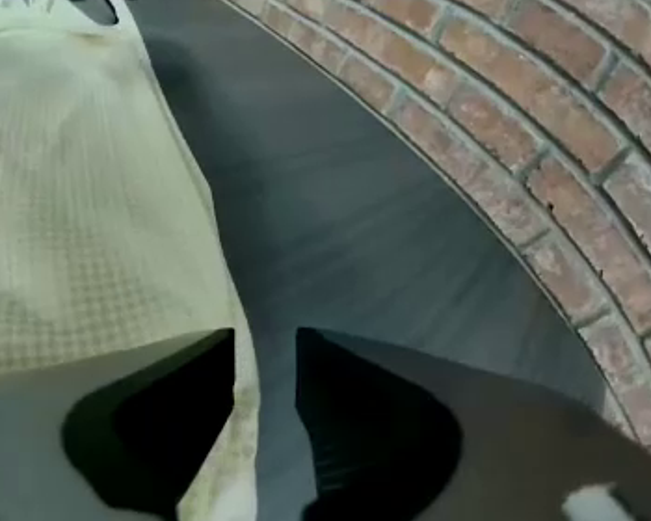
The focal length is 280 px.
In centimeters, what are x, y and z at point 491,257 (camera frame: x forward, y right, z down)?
(29.9, 18.1, 0.3)

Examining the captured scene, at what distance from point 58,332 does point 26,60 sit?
33.2cm

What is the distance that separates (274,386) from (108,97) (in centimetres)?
27.4

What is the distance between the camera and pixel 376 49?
1.063 ft

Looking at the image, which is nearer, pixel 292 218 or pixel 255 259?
pixel 255 259

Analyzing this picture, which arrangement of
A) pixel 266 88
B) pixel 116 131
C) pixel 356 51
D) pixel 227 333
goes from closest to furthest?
1. pixel 227 333
2. pixel 116 131
3. pixel 266 88
4. pixel 356 51

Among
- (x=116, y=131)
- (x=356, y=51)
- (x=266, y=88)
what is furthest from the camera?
(x=356, y=51)

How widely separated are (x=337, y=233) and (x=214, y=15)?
20.87 inches

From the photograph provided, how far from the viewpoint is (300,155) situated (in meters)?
0.255

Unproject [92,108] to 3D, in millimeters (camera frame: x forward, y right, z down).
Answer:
(163, -199, -123)

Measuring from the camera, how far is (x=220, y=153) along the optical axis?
0.215 meters

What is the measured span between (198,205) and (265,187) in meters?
0.065

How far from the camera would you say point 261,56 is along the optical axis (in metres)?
0.347

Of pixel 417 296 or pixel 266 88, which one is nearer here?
pixel 417 296

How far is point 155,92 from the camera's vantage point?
211mm

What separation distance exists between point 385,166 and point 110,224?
10.80 inches

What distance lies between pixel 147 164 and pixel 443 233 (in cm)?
27.6

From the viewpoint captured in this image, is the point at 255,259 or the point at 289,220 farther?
the point at 289,220

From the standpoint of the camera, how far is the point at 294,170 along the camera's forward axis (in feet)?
0.795

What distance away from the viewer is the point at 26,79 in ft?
0.457

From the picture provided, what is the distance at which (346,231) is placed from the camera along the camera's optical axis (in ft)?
0.755

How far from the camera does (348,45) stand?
0.346 metres

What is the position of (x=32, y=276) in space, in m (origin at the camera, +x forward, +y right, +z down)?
(0.093, -0.138, 0.017)
